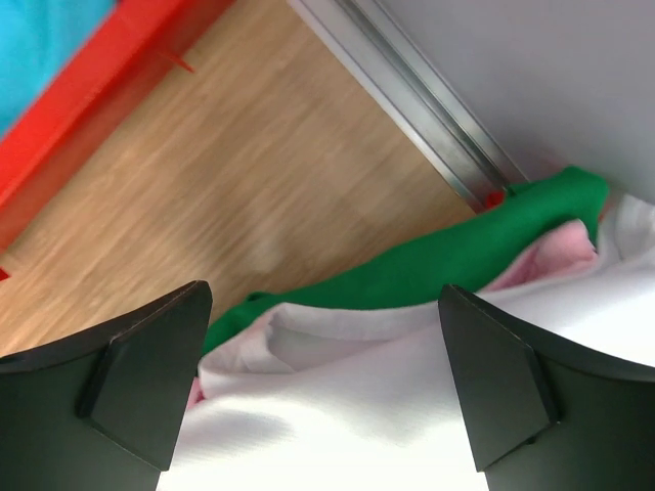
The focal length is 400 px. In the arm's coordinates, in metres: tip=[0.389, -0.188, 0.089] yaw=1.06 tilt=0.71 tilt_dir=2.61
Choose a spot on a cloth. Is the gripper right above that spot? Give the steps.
Cloth: at (465, 255)
Spot straight below the gripper: (322, 254)
Gap right in the picture ≈ 0.063 m
Gap up in the picture ≈ 0.009 m
Picture right, in the arm's axes = (cos(yaw), sin(yaw)) = (cos(1.06), sin(1.06)) = (0.489, 0.872)
Picture up, in the arm's axes = (-sin(yaw), cos(yaw)) = (-0.872, 0.489)
Move = gap right × picture right + gap up × picture up = 0.063 × (0.489, 0.872) + 0.009 × (-0.872, 0.489) = (0.023, 0.059) m
New position = tip + move = (0.389, -0.188) + (0.023, 0.059) = (0.412, -0.129) m
Distance to move = √(0.023² + 0.059²) = 0.063 m
Lined up (within 0.02 m)? 0.063 ≥ 0.02, so no
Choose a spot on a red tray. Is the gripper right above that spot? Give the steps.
Red tray: at (139, 43)
Spot straight below the gripper: (322, 254)
Gap right in the picture ≈ -0.060 m
Gap up in the picture ≈ 0.086 m
Picture right, in the arm's axes = (cos(yaw), sin(yaw)) = (cos(1.06), sin(1.06)) = (0.489, 0.872)
Picture up, in the arm's axes = (-sin(yaw), cos(yaw)) = (-0.872, 0.489)
Move = gap right × picture right + gap up × picture up = -0.060 × (0.489, 0.872) + 0.086 × (-0.872, 0.489) = (-0.104, -0.010) m
New position = tip + move = (0.389, -0.188) + (-0.104, -0.010) = (0.285, -0.198) m
Distance to move = √((-0.104)² + (-0.010)²) = 0.104 m
Lined up (within 0.02 m)? 0.104 ≥ 0.02, so no
